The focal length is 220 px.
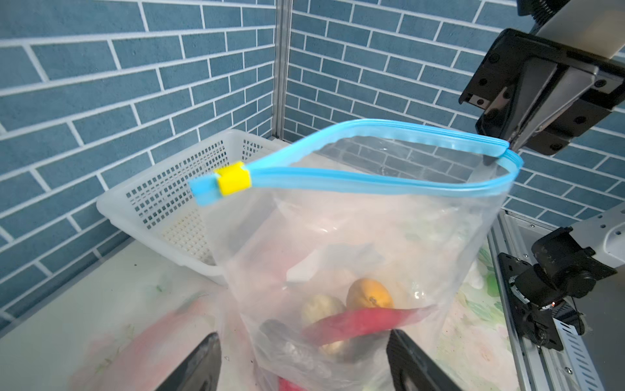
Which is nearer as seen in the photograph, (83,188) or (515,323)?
(83,188)

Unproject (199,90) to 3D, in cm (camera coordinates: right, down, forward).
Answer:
(-22.7, -25.0, 47.5)

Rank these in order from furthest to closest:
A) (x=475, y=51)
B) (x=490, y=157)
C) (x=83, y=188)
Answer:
(x=475, y=51), (x=83, y=188), (x=490, y=157)

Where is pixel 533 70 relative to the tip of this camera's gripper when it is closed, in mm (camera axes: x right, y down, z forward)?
(169, -149, 67)

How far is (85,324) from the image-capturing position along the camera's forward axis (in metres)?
0.328

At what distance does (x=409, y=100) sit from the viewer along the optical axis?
627 millimetres

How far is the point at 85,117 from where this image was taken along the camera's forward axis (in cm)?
32.0

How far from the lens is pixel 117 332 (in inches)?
12.86

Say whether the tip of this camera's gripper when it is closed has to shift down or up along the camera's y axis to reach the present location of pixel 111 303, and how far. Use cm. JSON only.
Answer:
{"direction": "down", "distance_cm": 8.3}

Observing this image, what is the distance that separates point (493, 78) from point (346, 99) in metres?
0.554

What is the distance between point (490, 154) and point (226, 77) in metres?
0.558

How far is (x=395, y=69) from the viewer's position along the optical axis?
60.3 centimetres

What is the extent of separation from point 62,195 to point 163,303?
213mm

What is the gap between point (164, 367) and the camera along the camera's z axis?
306 millimetres

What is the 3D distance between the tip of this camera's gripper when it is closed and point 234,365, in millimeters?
287

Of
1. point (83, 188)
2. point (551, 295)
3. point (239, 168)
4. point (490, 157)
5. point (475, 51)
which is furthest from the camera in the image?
point (475, 51)

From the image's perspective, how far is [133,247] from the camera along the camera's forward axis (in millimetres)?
423

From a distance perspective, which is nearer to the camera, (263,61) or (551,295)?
(551,295)

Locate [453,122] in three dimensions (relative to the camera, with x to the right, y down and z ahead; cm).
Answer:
(41.9, -23.8, 61.1)

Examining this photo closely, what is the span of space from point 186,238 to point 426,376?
0.473m

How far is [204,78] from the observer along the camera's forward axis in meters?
0.477

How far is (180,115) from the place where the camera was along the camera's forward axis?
45.7 cm

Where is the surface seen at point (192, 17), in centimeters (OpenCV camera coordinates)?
(-20.6, -33.8, 40.5)

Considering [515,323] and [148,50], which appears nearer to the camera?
[148,50]

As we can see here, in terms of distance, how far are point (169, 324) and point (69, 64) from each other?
361mm

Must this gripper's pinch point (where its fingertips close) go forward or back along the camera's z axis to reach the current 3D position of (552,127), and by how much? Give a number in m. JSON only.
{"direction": "forward", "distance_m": 0.072}

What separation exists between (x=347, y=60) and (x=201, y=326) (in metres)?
0.712
